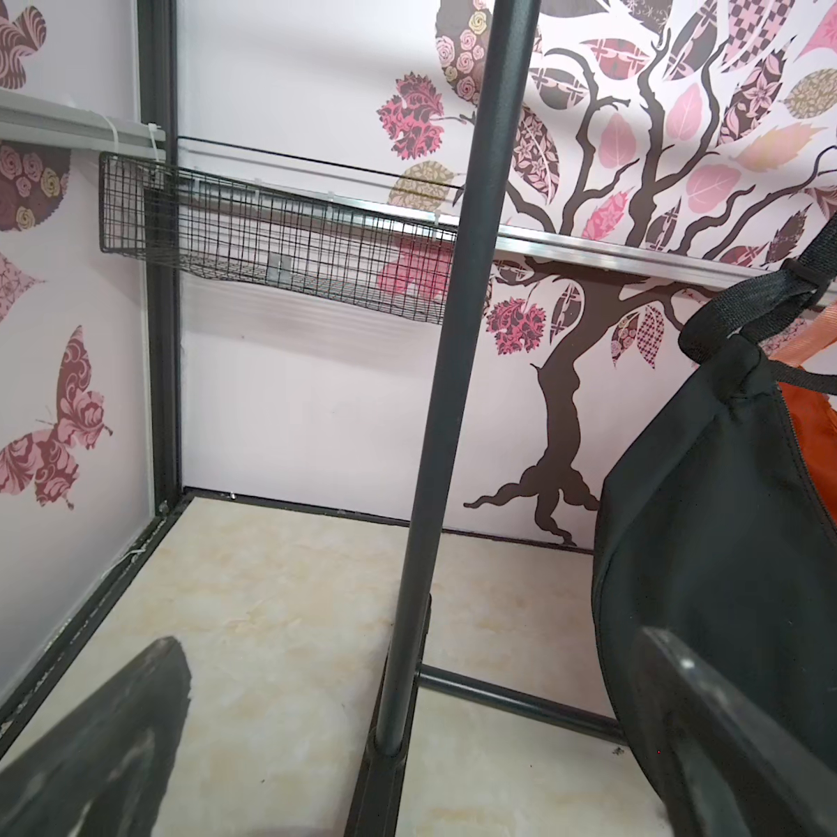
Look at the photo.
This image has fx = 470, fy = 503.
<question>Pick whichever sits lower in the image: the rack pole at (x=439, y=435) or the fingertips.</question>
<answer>the fingertips</answer>
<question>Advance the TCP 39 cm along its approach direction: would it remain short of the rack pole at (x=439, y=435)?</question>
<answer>no</answer>
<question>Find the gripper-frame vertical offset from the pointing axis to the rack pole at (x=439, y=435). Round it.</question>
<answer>down: 6 cm</answer>
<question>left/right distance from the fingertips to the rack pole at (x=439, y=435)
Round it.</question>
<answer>right: 2 cm</answer>
